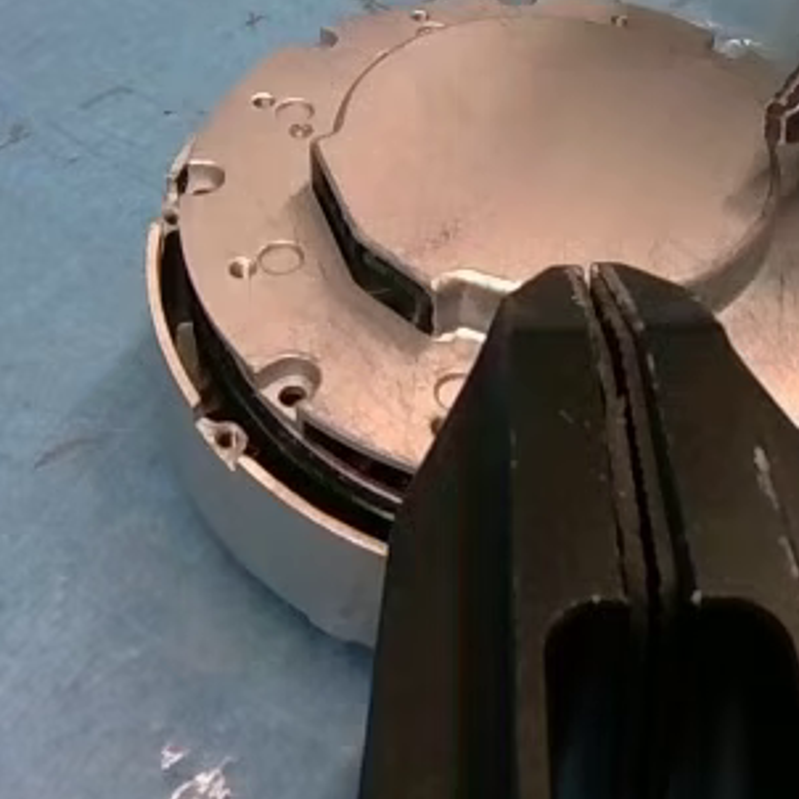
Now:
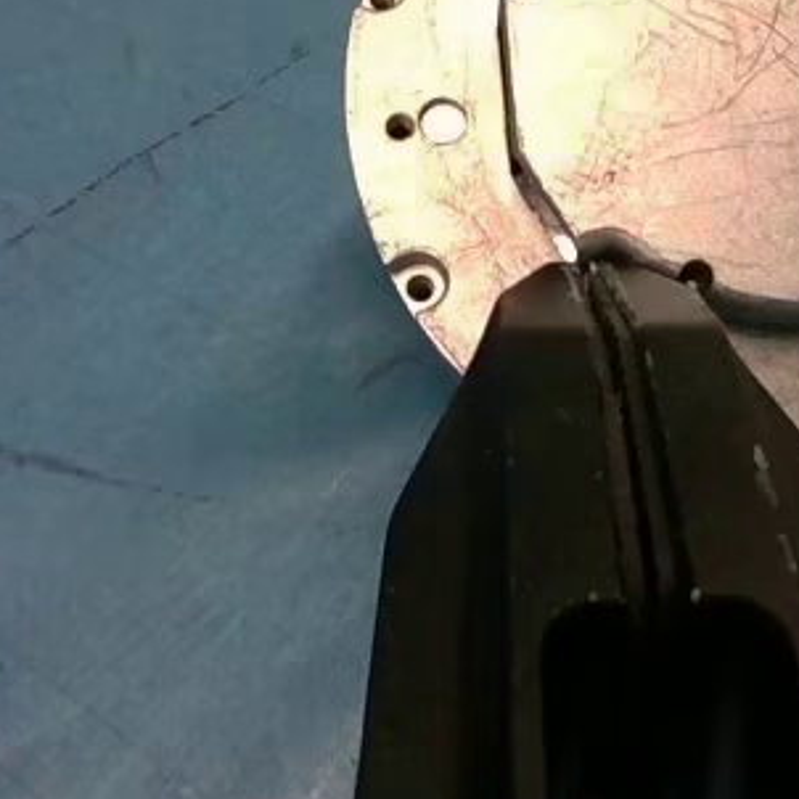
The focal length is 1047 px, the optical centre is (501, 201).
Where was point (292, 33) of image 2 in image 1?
[12, 113]
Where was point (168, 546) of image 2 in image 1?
out of view
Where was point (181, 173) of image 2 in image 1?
out of view
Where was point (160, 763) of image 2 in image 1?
out of view
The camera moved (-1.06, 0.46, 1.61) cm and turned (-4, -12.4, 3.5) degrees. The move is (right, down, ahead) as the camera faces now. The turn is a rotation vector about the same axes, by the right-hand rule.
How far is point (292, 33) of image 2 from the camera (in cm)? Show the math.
Match in image 1: (12, 113)
Lens distortion: small
With the camera's turn undone = (12, 113) rotated by (4, 12.4, -3.5) degrees = (258, 69)
Disparity in y = 69 − 33 = 36 px
Pixels from centre = 69 − 201 = -132 px
Depth = (focal length × move down − pixels from centre × move ahead) ÷ disparity = (1047 × 0.46 − (-132) × 1.61) ÷ 36 = (481.62 − (-212.52)) ÷ 36 = 694.14 ÷ 36 = 19.3 cm
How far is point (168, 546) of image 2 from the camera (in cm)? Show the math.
Match in image 1: out of view, so can't triangulate
Estimated depth ≈ 12.4 cm
